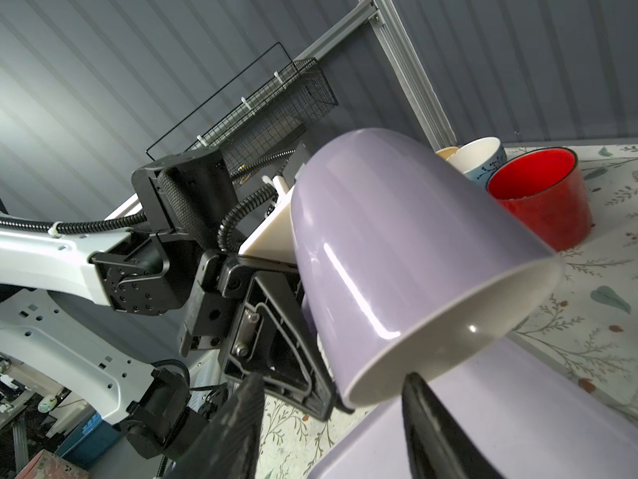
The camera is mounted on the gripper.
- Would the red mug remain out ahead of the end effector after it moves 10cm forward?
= Yes.
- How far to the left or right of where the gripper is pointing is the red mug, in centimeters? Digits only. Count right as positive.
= 23.4
